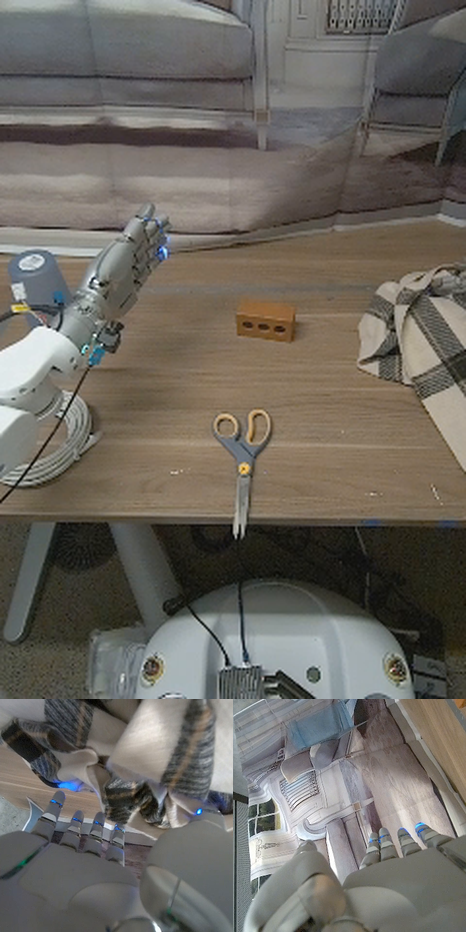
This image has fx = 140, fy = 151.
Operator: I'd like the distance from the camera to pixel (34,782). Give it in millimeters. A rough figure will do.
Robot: approximately 344 mm
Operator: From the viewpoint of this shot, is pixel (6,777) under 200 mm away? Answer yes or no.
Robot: no
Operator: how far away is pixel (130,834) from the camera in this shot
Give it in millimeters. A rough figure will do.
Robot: approximately 475 mm
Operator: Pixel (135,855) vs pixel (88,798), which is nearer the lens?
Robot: pixel (88,798)
